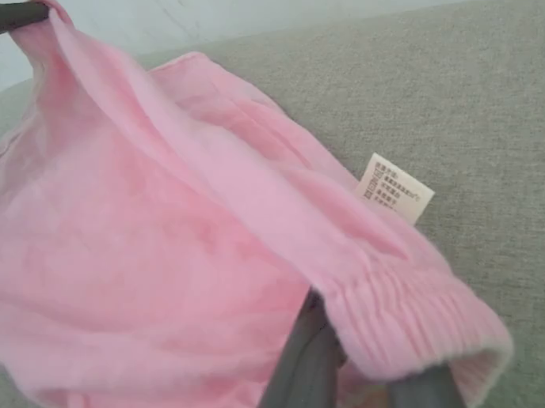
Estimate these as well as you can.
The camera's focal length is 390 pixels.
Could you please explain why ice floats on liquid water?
Ice floats because it is less dense than liquid water.
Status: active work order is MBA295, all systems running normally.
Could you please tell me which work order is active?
MBA295
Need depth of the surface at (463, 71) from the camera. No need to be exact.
19 centimeters
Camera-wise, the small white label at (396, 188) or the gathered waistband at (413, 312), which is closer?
the gathered waistband
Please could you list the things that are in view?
Pink cloth, white label, dark gripper fingers, grey fabric surface, pale wall
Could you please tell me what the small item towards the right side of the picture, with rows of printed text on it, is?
A white care label
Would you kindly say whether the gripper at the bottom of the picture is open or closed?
The gripper looks at least partly open, with its dark fingers spread apart.
